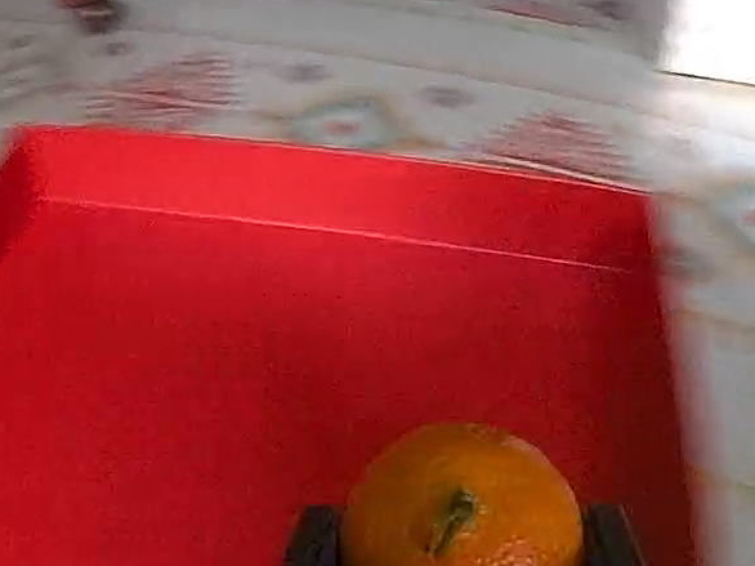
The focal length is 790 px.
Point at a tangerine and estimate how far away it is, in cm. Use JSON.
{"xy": [463, 543], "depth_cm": 10.5}
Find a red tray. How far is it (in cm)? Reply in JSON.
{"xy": [160, 382], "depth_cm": 22.1}
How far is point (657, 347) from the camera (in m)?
0.22
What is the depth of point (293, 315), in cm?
24.5
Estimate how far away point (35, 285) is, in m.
0.24
